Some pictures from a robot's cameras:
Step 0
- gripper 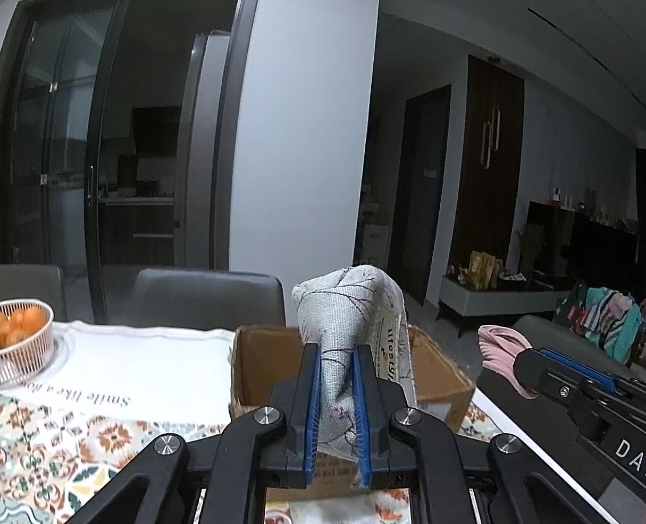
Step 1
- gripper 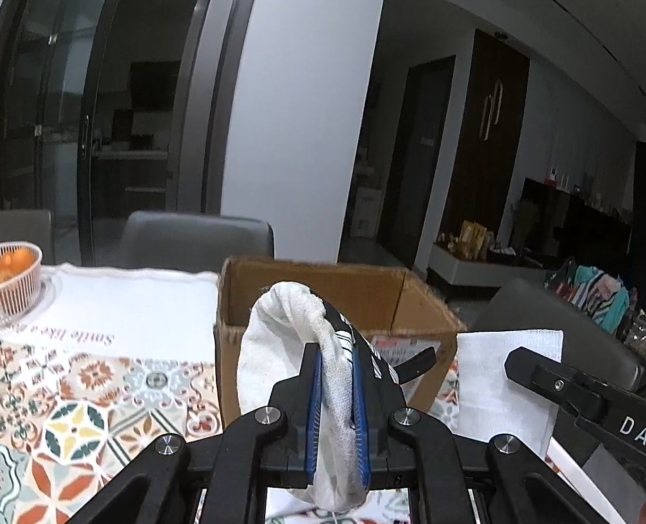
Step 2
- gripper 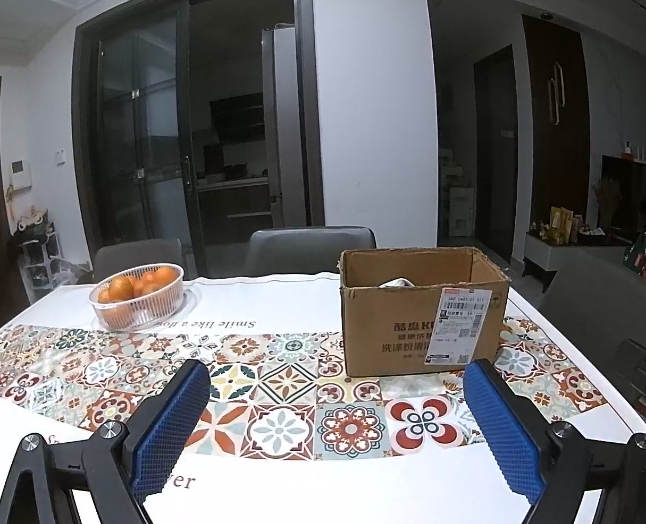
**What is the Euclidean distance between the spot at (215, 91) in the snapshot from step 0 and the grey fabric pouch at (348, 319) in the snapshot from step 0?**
~1.61 m

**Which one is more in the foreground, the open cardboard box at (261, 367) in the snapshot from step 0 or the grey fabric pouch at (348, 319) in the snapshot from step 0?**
The grey fabric pouch

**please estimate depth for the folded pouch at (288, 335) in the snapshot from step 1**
~0.15 m

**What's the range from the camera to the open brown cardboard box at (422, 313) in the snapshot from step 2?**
~0.42 m

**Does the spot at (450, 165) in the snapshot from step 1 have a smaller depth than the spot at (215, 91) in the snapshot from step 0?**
No

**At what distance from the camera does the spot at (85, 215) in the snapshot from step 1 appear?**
~1.36 m

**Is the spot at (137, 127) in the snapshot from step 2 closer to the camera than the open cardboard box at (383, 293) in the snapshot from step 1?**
No

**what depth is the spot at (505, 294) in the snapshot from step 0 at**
~2.33 m

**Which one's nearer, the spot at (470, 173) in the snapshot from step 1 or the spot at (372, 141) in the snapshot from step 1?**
The spot at (470, 173) in the snapshot from step 1

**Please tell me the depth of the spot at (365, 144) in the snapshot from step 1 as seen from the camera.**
~3.84 m

